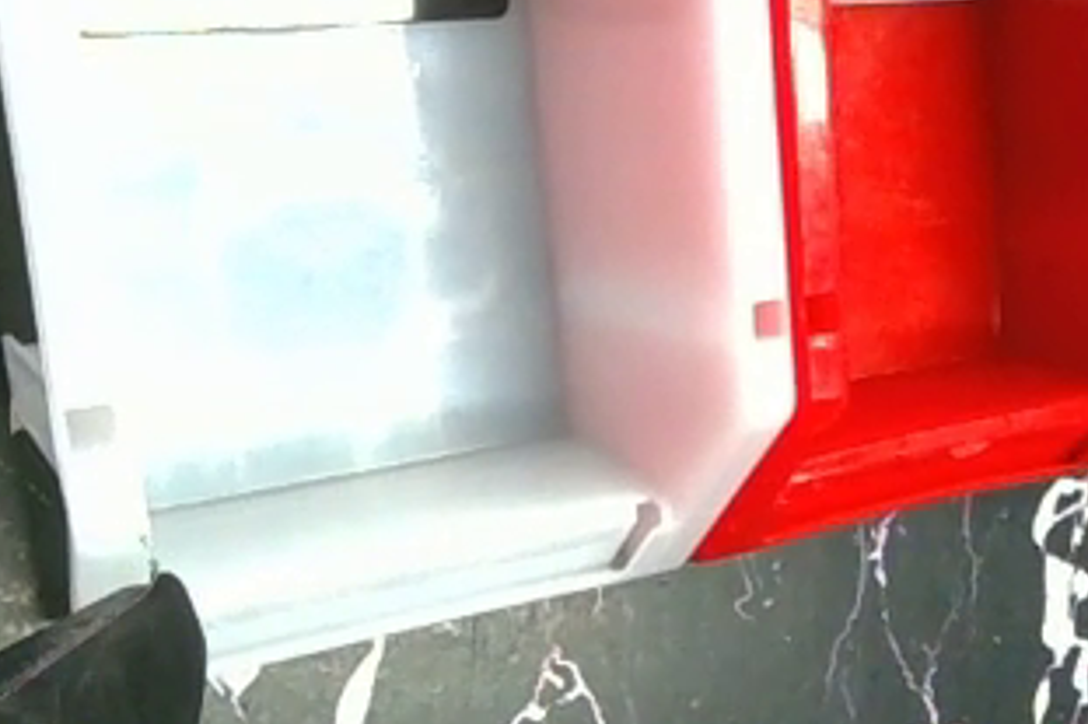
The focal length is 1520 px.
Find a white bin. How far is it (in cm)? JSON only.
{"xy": [404, 375], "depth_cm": 31.0}
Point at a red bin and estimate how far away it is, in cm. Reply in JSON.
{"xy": [1019, 124], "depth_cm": 36.2}
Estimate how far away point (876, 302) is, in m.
0.361
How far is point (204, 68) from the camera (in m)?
0.283
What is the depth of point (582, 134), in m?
0.296
